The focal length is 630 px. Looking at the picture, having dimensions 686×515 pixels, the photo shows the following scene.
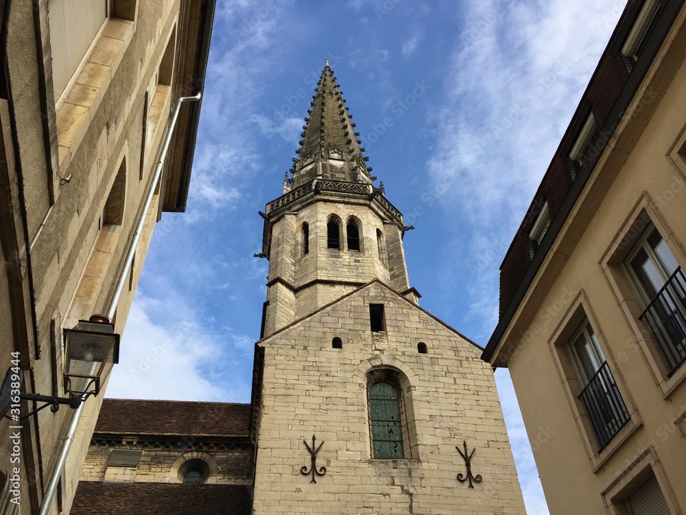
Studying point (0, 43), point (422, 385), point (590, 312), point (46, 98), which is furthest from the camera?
point (422, 385)

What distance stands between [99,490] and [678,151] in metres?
14.2

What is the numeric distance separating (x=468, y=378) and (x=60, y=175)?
11.5 m

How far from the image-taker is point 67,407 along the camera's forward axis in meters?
7.03

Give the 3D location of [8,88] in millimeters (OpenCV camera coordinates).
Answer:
(-1768, -890, 3314)

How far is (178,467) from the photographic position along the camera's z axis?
53.9 ft

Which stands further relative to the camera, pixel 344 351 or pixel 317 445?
pixel 344 351

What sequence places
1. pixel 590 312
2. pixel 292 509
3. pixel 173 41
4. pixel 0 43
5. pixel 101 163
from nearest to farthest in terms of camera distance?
pixel 0 43
pixel 101 163
pixel 590 312
pixel 173 41
pixel 292 509

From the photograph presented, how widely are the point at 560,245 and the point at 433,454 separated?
21.1 feet

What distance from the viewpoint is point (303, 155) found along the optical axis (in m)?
33.6

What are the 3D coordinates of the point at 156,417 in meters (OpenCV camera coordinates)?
(-5.69, 4.87, 19.08)

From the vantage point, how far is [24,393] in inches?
153

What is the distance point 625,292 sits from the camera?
259 inches

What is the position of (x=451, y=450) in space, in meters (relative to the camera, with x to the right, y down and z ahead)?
(2.19, 3.91, 12.70)

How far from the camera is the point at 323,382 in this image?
13742 mm

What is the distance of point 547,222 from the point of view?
8.62m

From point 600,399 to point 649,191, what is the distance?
229 cm

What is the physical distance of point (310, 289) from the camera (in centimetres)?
2255

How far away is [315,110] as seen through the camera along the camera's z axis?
39031 mm

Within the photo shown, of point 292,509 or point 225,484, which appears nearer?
point 292,509

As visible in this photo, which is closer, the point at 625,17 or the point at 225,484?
the point at 625,17

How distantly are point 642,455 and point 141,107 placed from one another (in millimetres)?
6541

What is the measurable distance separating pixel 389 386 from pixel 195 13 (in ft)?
29.1
